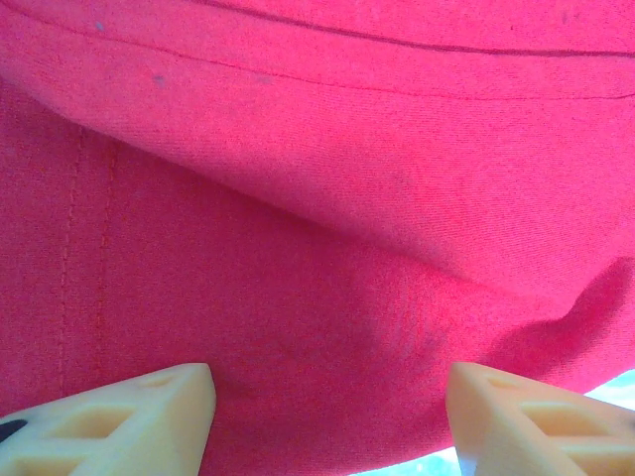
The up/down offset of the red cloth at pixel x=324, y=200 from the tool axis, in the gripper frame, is 4 centimetres up.
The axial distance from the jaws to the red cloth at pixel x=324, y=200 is 2 centimetres.
